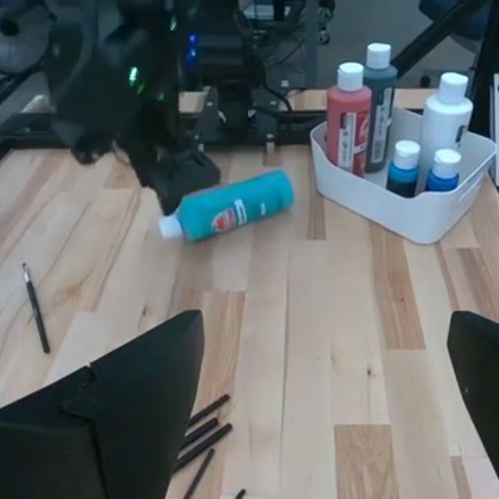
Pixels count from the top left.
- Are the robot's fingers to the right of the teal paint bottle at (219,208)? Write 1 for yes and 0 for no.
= 1
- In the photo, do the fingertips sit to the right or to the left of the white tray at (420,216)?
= left
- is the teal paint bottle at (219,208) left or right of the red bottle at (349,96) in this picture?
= left
